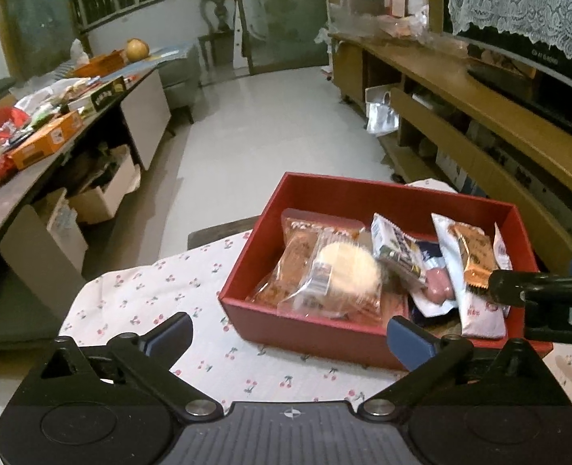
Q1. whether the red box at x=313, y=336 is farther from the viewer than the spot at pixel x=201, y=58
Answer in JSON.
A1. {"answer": false}

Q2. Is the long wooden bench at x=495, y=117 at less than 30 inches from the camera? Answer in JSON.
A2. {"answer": true}

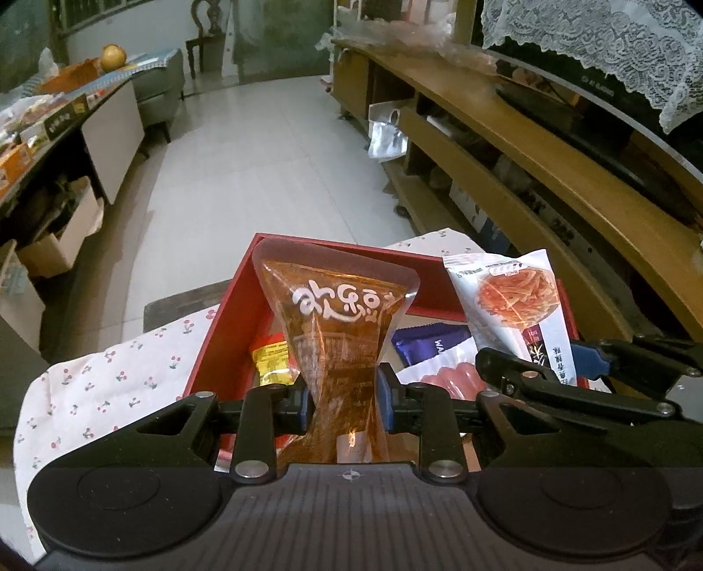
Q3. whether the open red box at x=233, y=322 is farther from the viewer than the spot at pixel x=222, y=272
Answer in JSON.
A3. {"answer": false}

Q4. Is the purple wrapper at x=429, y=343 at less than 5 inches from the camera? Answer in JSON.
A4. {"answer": false}

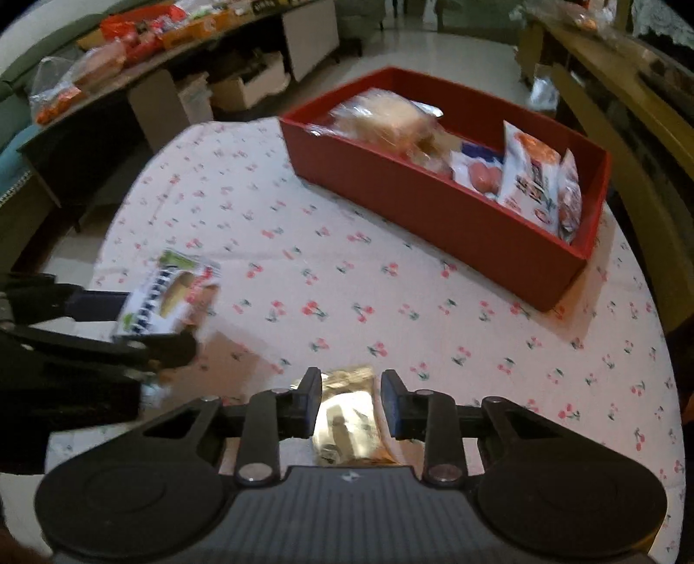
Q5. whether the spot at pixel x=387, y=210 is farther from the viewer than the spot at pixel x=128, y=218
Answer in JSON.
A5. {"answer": false}

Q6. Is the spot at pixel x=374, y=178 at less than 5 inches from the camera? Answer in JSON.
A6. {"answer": false}

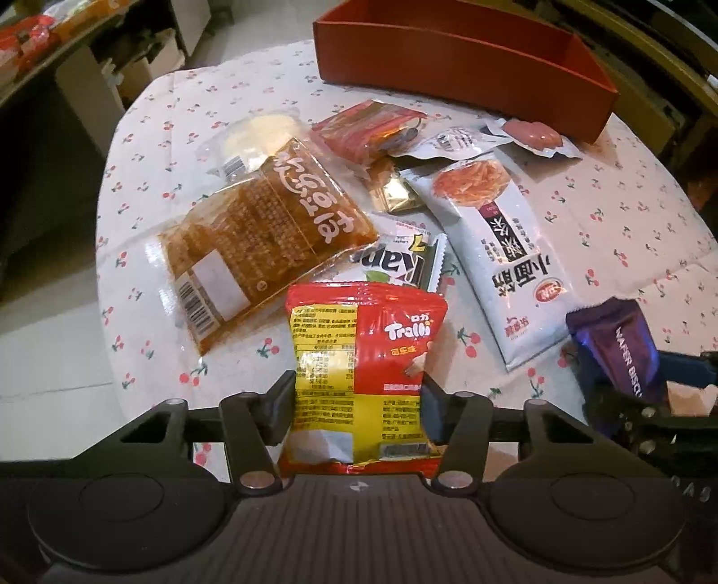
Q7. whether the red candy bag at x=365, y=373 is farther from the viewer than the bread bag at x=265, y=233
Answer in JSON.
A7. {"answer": false}

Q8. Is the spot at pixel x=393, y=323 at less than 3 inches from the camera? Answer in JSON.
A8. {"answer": false}

